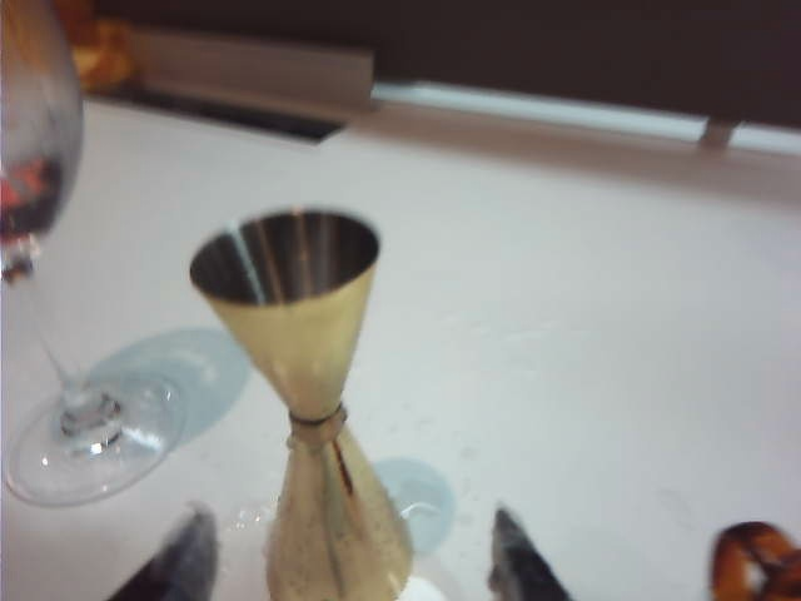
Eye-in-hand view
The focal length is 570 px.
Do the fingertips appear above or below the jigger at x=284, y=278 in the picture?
Below

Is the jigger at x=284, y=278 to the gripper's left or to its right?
Left

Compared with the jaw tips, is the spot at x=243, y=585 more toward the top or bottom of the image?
Bottom

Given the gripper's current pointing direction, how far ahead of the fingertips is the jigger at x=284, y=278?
About 6.1 cm

